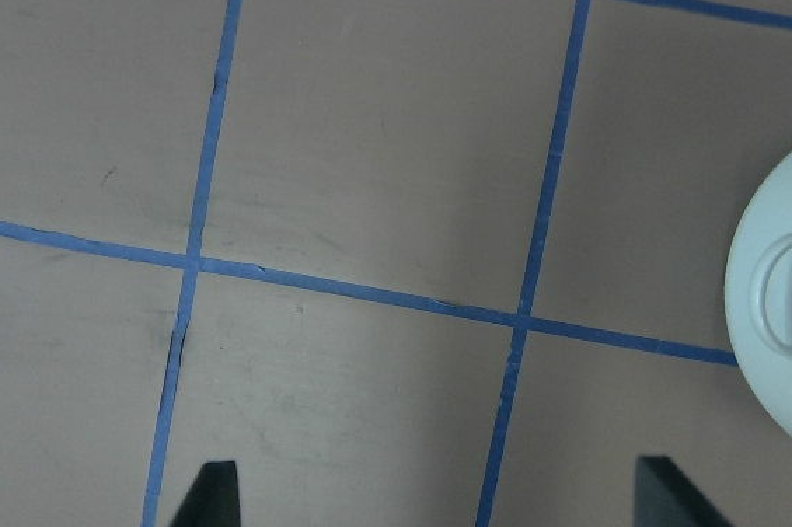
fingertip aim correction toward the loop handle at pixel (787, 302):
Right: 20 cm, up: 1 cm
